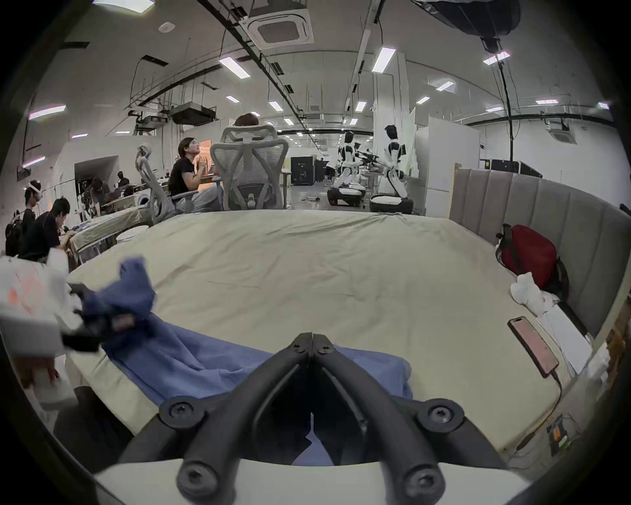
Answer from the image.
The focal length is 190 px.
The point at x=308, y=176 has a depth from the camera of 6.80 m.
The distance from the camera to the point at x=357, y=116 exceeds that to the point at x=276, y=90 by 0.96 m.
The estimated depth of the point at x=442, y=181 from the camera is 2.44 m.
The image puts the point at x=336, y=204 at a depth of 3.68 m.
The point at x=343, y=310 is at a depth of 0.33 m.
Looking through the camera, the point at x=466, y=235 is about 0.72 m away.
